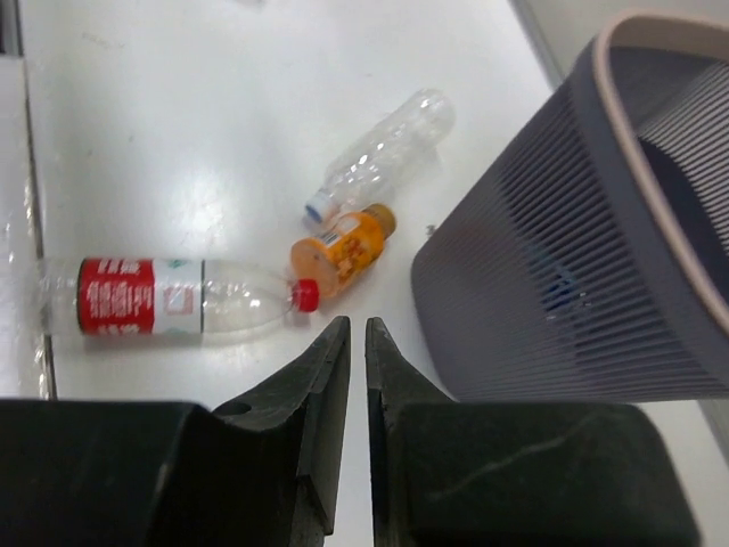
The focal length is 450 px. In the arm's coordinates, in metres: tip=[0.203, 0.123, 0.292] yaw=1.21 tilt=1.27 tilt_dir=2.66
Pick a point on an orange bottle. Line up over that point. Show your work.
Orange bottle: at (333, 259)
Going straight down, the gripper lands at: (260, 401)
Gap right in the image ~ 0.046 m
Gap up in the image ~ 0.120 m
Image right, in the arm's axes = (cos(yaw), sin(yaw)) = (cos(1.21), sin(1.21)) = (0.353, 0.936)
Image up, in the arm's axes = (-sin(yaw), cos(yaw)) = (-0.936, 0.353)
Move = gap right * image right + gap up * image up = 0.046 * (0.353, 0.936) + 0.120 * (-0.936, 0.353) = (-0.096, 0.085) m
Target = tip + move = (0.203, 0.123) + (-0.096, 0.085) = (0.107, 0.208) m
Length of the move = sqrt((-0.096)**2 + 0.085**2) = 0.128 m
Lined up before the move (within 0.02 m)? 0.128 >= 0.02, so no
